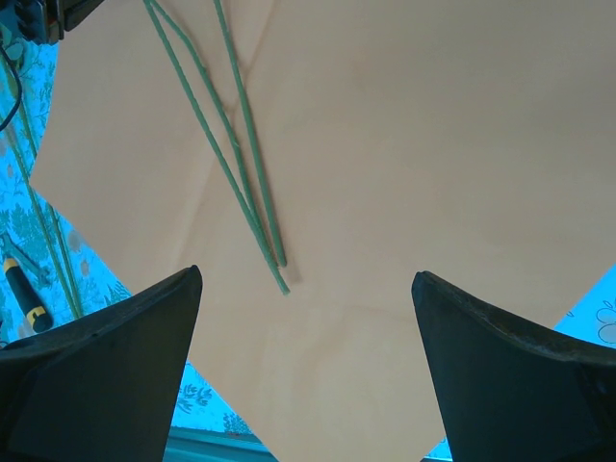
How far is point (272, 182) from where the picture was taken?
0.310 meters

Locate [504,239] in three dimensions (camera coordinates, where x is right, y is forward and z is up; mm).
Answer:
(117, 226, -6)

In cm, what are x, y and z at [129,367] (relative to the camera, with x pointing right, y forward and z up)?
(-4.4, 9.2, -3.4)

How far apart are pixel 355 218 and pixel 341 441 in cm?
18.9

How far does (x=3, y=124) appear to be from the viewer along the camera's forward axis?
21.58 inches

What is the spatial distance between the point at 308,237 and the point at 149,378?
20.5cm

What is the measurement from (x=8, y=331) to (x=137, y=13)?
621 mm

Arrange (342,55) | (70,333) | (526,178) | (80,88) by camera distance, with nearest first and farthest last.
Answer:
(70,333) < (526,178) < (342,55) < (80,88)

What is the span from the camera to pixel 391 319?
0.274 m

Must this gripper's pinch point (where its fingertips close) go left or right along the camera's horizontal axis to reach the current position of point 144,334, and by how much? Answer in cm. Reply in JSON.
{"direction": "left", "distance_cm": 4.2}

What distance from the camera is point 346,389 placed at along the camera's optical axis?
0.304m

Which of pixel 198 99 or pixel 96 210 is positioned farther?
pixel 96 210

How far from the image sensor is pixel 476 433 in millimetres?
93

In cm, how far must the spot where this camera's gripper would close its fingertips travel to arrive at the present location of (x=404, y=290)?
13.6

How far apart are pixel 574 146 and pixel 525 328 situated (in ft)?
0.529

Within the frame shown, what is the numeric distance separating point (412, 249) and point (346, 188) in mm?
64

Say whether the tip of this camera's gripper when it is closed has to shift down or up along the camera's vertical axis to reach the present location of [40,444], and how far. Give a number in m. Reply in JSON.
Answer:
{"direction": "down", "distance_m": 0.019}

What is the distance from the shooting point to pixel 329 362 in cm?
30.8

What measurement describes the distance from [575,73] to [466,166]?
0.231ft

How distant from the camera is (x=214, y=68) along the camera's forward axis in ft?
1.053

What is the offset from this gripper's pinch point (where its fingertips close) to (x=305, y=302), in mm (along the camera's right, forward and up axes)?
(-2, 162, -41)

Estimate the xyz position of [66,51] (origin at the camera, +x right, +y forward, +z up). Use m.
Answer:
(-0.283, 0.436, 0.207)

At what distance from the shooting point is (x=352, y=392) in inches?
11.84

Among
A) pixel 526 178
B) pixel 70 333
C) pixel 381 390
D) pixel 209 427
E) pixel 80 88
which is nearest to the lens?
pixel 70 333

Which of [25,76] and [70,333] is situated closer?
[70,333]

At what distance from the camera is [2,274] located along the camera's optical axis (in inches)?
25.27

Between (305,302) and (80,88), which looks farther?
(80,88)
